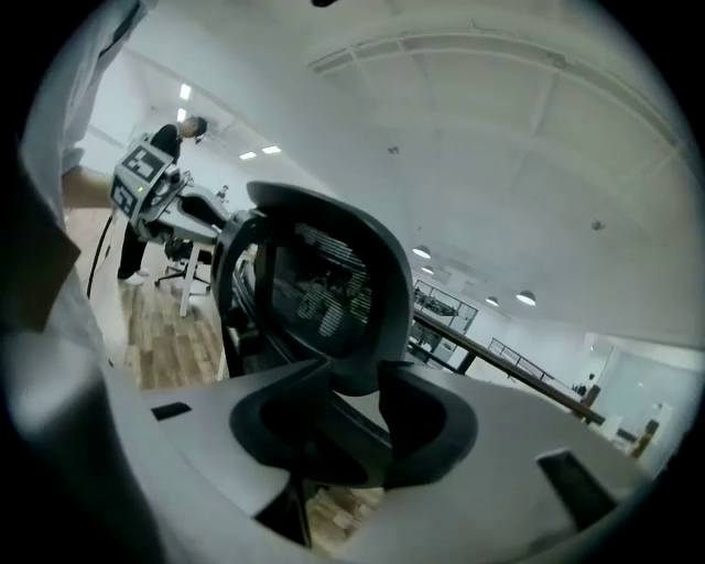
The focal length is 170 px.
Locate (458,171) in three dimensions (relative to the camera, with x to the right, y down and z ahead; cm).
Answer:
(192.0, -195.8, 240.6)

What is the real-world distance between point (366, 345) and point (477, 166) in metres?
3.427

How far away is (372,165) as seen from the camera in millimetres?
3235

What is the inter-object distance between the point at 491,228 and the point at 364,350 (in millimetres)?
4757

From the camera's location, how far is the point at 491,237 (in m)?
3.522

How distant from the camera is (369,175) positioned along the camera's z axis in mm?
3456

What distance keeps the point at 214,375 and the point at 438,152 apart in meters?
3.995

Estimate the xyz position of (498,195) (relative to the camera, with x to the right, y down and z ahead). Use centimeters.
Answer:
(271.3, -155.5, 231.0)

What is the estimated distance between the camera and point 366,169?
3288mm

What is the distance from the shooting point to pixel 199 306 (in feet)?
4.545

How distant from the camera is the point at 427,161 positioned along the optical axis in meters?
2.587

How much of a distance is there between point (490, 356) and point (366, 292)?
1230 mm

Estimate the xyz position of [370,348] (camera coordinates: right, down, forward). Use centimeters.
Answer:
(1.5, 6.1, 13.8)

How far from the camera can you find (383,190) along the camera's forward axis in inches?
152.99

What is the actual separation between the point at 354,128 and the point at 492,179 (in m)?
2.593

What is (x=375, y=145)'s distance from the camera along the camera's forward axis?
2.811 m

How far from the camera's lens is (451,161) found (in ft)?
7.538
